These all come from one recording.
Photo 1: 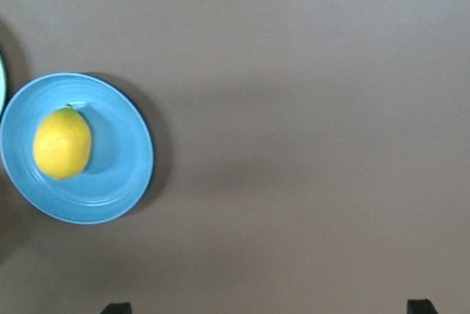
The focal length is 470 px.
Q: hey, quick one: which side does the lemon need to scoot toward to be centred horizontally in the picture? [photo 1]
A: Right
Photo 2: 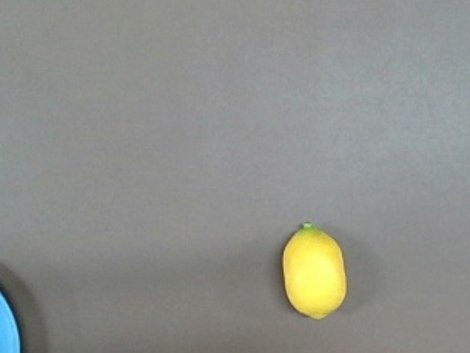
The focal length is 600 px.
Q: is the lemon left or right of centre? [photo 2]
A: Right
